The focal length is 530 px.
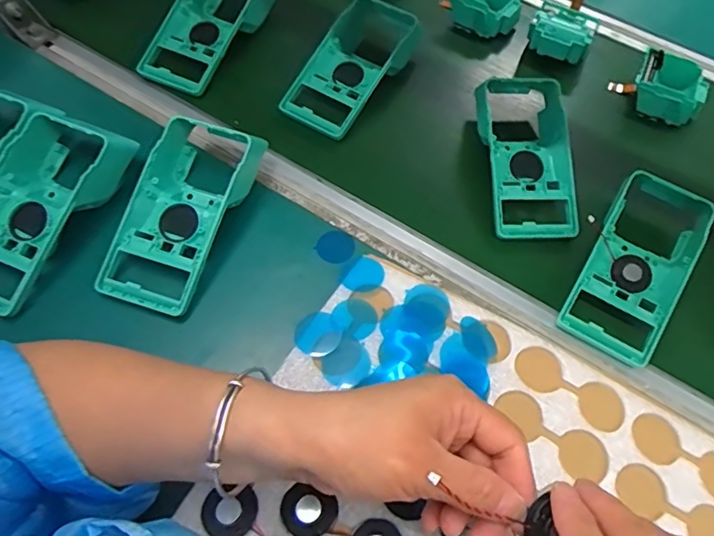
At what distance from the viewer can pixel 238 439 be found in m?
0.250

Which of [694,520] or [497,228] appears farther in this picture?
[497,228]

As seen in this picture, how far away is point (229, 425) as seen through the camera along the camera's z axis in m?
0.252

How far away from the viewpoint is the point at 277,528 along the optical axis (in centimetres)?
33.0

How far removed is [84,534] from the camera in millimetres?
253

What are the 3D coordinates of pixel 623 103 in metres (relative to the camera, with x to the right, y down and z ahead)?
(0.318, -0.195, 0.617)

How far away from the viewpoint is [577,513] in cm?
22.7

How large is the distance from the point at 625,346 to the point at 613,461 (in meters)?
0.127

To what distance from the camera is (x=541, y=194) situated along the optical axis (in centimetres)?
51.8

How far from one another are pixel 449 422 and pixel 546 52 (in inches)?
21.60

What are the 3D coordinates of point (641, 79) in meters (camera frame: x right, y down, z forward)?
(0.322, -0.213, 0.585)

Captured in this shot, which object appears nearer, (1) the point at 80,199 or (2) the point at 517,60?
(1) the point at 80,199

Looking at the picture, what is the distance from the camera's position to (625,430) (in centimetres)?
35.4

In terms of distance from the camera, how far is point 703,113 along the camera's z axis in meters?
0.596

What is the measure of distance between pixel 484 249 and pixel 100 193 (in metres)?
0.368

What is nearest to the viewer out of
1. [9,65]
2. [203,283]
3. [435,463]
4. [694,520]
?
[435,463]

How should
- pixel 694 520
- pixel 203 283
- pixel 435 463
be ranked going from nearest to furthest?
1. pixel 435 463
2. pixel 694 520
3. pixel 203 283

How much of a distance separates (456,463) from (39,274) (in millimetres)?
400

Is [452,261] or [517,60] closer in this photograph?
[452,261]

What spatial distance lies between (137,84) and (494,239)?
448 mm

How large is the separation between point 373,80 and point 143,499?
45.1cm

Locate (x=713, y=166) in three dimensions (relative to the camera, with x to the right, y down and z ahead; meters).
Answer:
(0.403, -0.114, 0.579)

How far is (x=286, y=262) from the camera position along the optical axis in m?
0.487
